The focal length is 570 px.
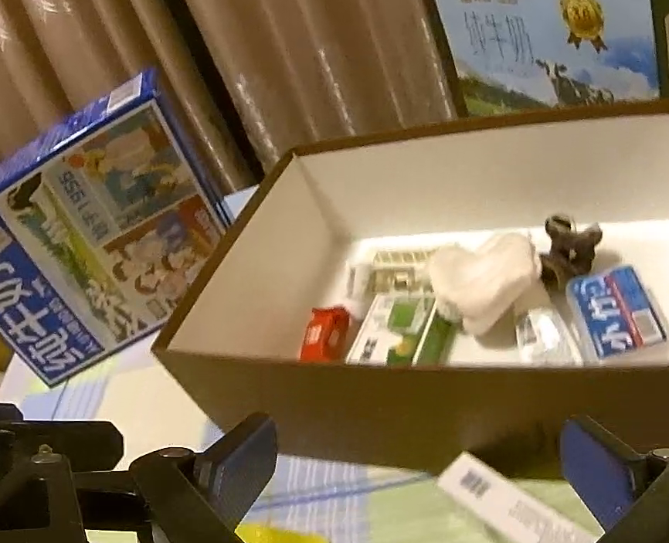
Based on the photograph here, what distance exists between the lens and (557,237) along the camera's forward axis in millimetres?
405

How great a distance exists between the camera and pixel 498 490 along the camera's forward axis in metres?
0.293

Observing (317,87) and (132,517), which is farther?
(317,87)

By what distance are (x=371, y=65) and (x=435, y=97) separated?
20.6 cm

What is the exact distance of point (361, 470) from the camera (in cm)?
38.3

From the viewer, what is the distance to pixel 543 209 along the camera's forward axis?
0.473 m

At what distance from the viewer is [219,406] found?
39.3 cm

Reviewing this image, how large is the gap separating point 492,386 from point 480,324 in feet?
0.430

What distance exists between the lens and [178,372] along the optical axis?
1.242ft

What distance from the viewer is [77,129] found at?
1.556 ft

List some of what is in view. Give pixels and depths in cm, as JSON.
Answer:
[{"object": "dark blue milk carton box", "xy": [81, 239], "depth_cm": 51.8}, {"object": "brown cardboard box", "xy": [444, 420], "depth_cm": 30.3}, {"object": "white flat box", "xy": [517, 505], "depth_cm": 28.1}, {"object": "light blue milk case", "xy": [568, 30], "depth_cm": 44.5}]

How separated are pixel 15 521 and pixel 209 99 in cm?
165.0

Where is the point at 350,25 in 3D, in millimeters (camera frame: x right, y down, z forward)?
(27, -666, 1472)

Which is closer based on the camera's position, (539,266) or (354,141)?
(539,266)

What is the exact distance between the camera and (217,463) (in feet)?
0.323

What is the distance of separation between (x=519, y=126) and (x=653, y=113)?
0.107 meters

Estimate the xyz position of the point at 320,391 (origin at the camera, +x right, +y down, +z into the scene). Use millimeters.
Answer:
(-9, 68, 324)

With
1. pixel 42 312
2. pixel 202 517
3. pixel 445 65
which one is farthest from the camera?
pixel 445 65
